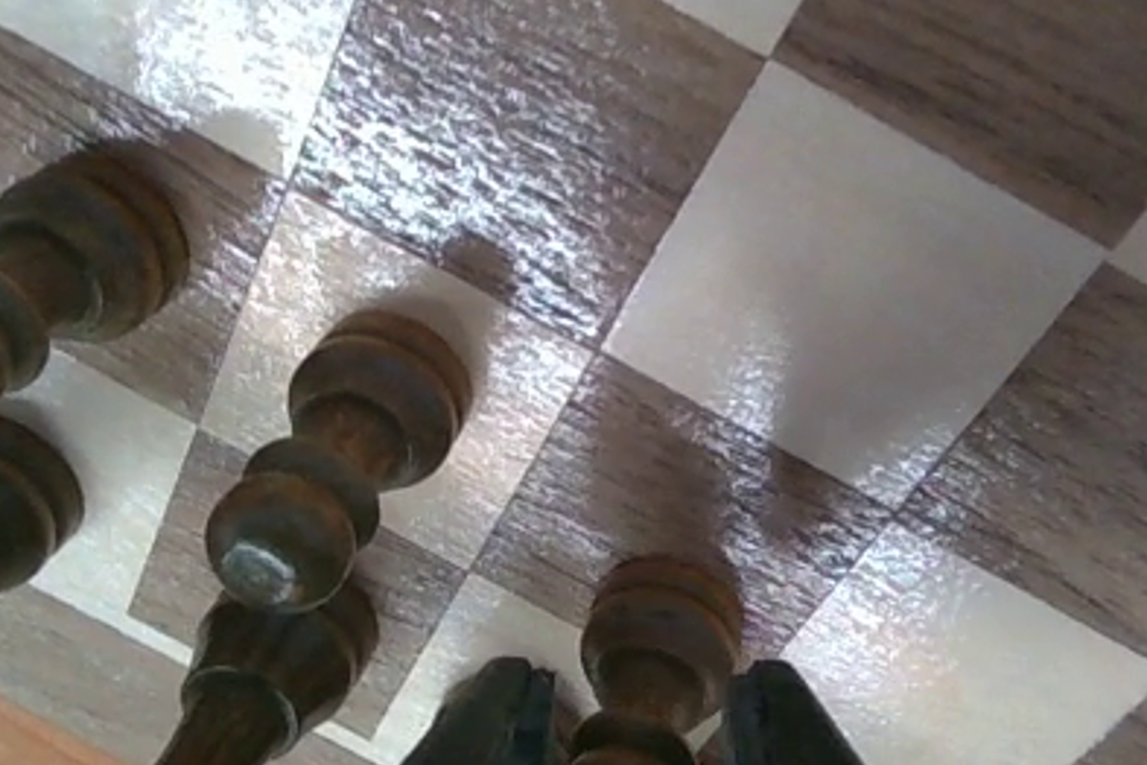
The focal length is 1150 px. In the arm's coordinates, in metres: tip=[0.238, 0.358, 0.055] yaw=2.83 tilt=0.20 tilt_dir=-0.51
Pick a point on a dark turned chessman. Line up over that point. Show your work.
Dark turned chessman: at (383, 389)
Going straight down, the gripper lands at: (649, 702)
Offset right in the picture ≈ -0.023 m
Offset up in the picture ≈ 0.024 m
Picture right, in the arm's axes = (cos(yaw), sin(yaw)) = (cos(2.83), sin(2.83)) = (-0.952, 0.307)
Picture up, in the arm's axes = (-sin(yaw), cos(yaw)) = (-0.307, -0.952)
Move = offset right · picture right + offset up · picture up = -0.023 · (-0.952, 0.307) + 0.024 · (-0.307, -0.952) = (0.015, -0.030) m
Goal = tip + move = (0.238, 0.358) + (0.015, -0.030) = (0.253, 0.328) m
Length of the move = √(0.015² + (-0.030)²) = 0.034 m
Lined up before moving (within 0.02 m)? 0.034 ≥ 0.02, so no
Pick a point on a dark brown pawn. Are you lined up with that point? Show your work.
Dark brown pawn: at (86, 243)
Going straight down, the gripper lands at: (649, 702)
Offset right in the picture ≈ -0.048 m
Offset up in the picture ≈ 0.036 m
Picture right, in the arm's axes = (cos(yaw), sin(yaw)) = (cos(2.83), sin(2.83)) = (-0.952, 0.307)
Picture up, in the arm's axes = (-sin(yaw), cos(yaw)) = (-0.307, -0.952)
Move = offset right · picture right + offset up · picture up = -0.048 · (-0.952, 0.307) + 0.036 · (-0.307, -0.952) = (0.035, -0.049) m
Goal = tip + move = (0.238, 0.358) + (0.035, -0.049) = (0.273, 0.309) m
Length of the move = √(0.035² + (-0.049)²) = 0.060 m
Lined up (within 0.02 m)? 0.060 ≥ 0.02, so no
